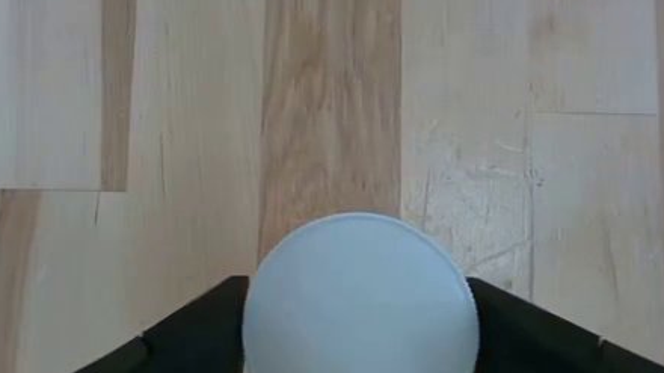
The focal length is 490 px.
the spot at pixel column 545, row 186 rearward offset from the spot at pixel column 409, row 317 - 8 centimetres
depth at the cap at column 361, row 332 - 9 centimetres
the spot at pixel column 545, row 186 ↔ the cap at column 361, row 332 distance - 10 centimetres
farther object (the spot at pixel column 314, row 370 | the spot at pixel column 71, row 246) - the spot at pixel column 71, row 246
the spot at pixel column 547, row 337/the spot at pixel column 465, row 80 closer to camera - the spot at pixel column 547, row 337
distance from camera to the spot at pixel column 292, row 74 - 17 centimetres
